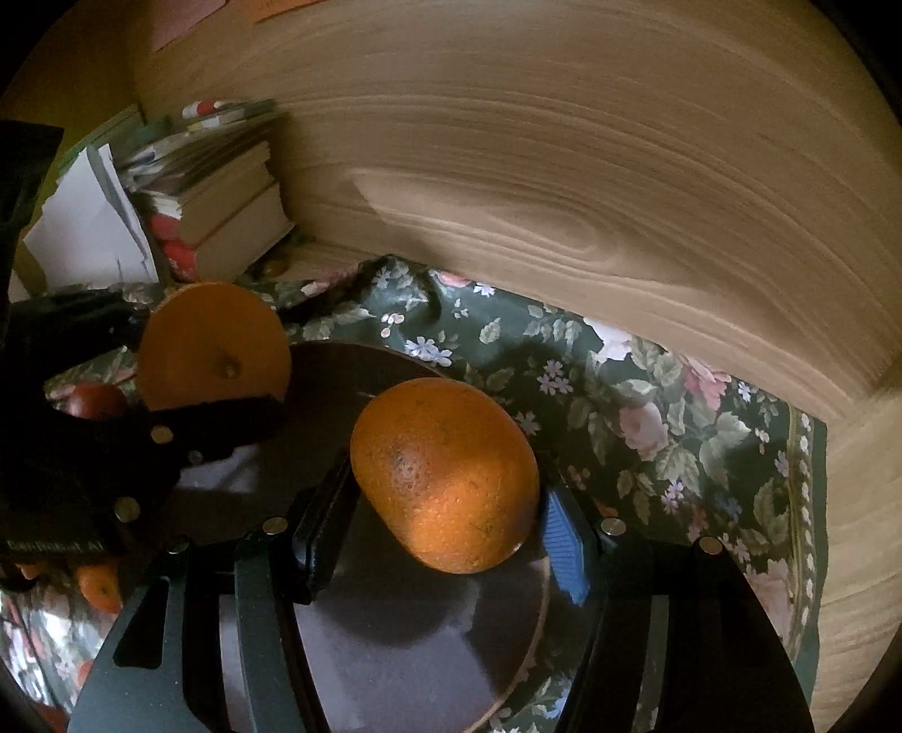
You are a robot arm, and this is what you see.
the orange at pixel [443, 464], width
(in cm) Reply in plain English.
=> From the image, the width of the orange at pixel [443, 464] is estimated at 4.4 cm.
How far is the orange at pixel [443, 464] from where the picture was taken? (in cm) Reply in plain English.
=> The image puts the orange at pixel [443, 464] at a depth of 8.2 cm.
